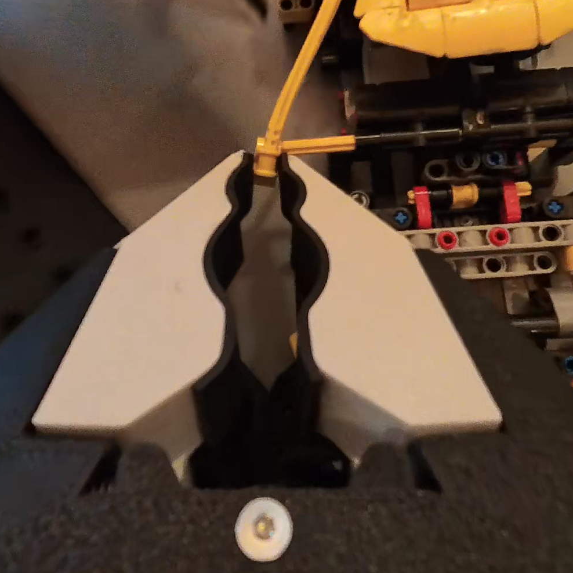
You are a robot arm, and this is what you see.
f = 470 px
- Distance from camera to the spot at (376, 108): does it exceed 200 millimetres? Write 1 for yes and 0 for no.
= 0
- Distance from camera to the spot at (178, 450): does it exceed 170 millimetres? Write 1 for yes and 0 for no.
= 0
- Distance from camera to the spot at (334, 227): does it exceed 60 millimetres? Write 1 for yes and 0 for no.
= 1
- Distance from camera to the spot at (206, 80): does it exceed 100 millimetres? Write 1 for yes and 0 for no.
= 1
- Distance from camera to the spot at (512, 75): does it exceed 95 millimetres? Write 1 for yes and 0 for no.
= 1
